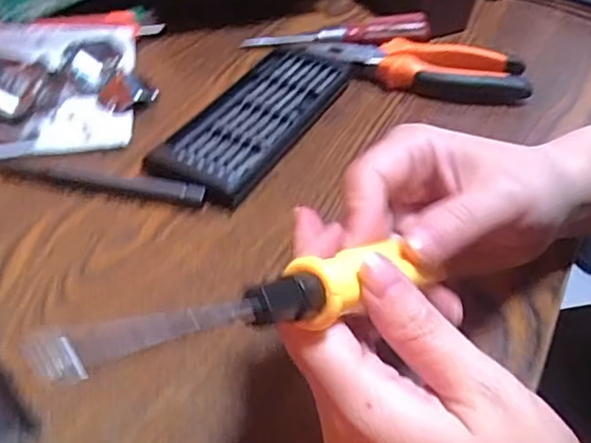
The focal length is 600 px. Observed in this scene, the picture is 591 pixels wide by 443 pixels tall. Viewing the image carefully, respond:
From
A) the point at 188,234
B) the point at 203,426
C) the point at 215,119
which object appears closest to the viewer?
the point at 203,426

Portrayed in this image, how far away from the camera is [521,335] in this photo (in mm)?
282

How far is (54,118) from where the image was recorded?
38.6 centimetres

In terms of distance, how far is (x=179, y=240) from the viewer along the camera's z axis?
0.318 metres

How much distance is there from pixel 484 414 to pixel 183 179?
0.733 feet

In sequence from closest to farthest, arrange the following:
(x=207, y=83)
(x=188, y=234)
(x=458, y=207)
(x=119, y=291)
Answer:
(x=458, y=207), (x=119, y=291), (x=188, y=234), (x=207, y=83)

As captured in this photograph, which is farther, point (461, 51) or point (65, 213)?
point (461, 51)

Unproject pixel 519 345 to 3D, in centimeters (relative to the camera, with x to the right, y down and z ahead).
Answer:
(10.4, 5.8, 27.7)

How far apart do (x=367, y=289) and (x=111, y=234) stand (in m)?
0.189

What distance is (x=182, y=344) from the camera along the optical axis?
0.884 ft

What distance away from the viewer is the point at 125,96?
1.278 feet

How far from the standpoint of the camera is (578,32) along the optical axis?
51.0 centimetres

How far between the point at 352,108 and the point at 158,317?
0.208m

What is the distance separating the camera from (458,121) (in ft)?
1.370

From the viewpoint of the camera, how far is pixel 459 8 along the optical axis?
487mm

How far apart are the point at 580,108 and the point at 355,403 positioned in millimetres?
351

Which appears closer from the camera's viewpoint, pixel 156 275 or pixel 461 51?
pixel 156 275

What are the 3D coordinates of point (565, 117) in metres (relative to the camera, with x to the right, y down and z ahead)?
(0.189, -0.073, 0.419)

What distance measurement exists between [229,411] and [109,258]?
0.108m

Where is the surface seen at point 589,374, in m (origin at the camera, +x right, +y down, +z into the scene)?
(0.233, 0.121, 0.472)

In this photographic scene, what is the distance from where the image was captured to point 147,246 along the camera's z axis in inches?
12.41

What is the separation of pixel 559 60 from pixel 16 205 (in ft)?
1.365

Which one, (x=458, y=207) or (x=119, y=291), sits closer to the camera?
(x=458, y=207)
